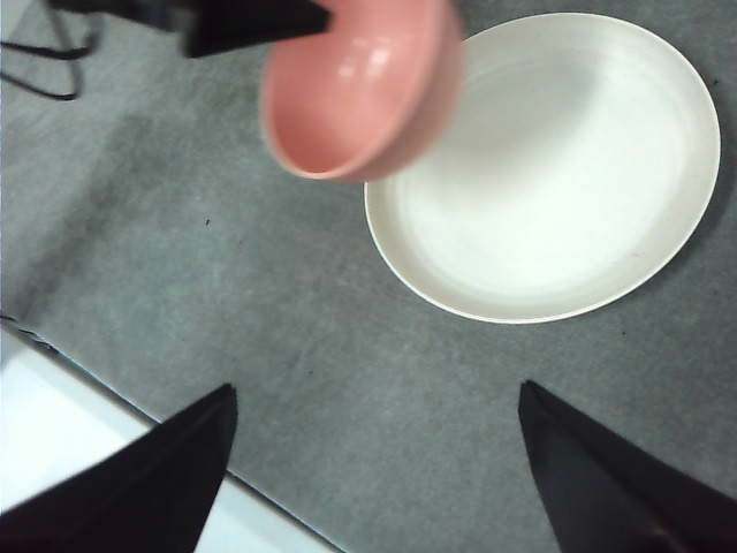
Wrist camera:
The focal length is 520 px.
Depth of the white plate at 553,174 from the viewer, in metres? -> Approximately 0.322 metres.
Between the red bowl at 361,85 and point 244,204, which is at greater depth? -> Point 244,204 sits farther back.
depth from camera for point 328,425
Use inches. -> Point 328,425 sits about 13.2 inches away.
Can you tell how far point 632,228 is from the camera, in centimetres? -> Close to 29.2 centimetres.
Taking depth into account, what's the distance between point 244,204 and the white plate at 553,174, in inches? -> Straight line: 9.6 inches.
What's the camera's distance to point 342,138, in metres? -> Point 342,138 sits about 0.310 metres away.
